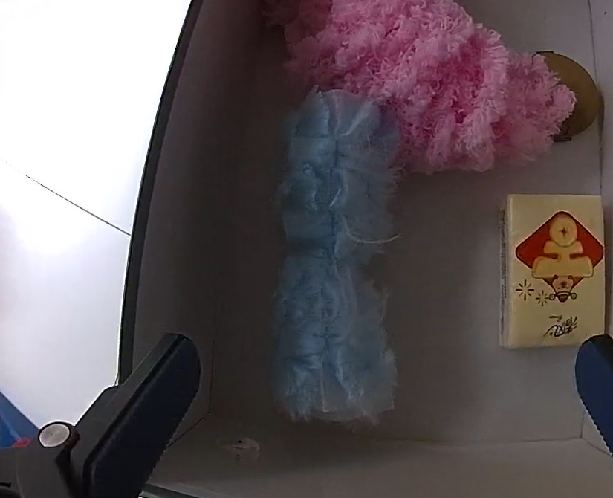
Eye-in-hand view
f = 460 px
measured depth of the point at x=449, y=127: 16.9cm
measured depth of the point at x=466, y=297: 21.3cm
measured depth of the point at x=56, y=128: 88.5cm
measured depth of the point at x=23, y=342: 86.2cm
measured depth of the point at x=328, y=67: 17.4cm
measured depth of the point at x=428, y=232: 21.8cm
